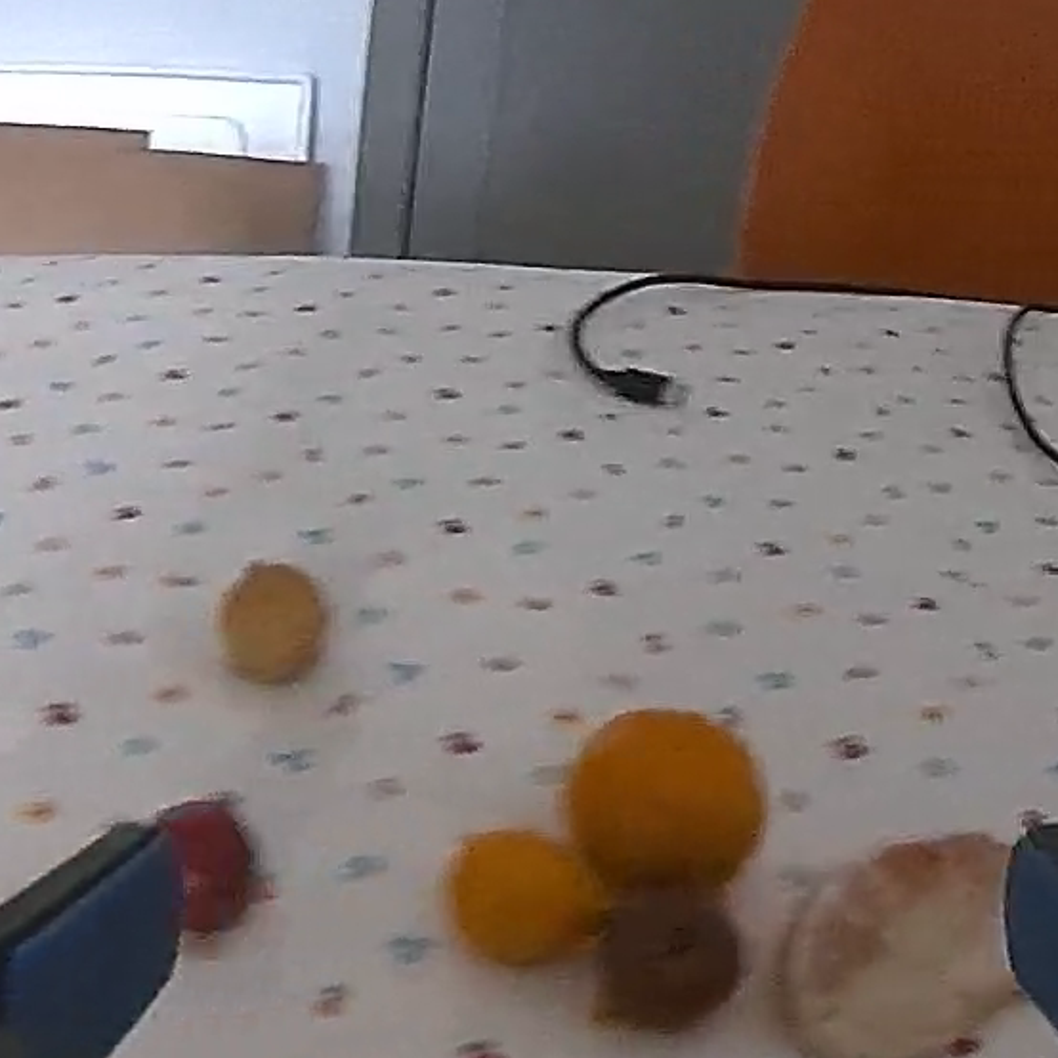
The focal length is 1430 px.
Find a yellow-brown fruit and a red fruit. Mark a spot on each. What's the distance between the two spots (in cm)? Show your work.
Yellow-brown fruit: at (663, 803), depth ≈ 25.5 cm
Red fruit: at (216, 871), depth ≈ 23.8 cm
Gap across the image ≈ 8.0 cm
Depth gap = 25.5 - 23.8 = 1.7 cm
Straight-line distance = √(gap across the image² + depth gap²) = √(8.0² + 1.7²) = 8.2 cm
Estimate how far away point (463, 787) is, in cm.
29.0
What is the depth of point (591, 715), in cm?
31.6
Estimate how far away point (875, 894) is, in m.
0.250
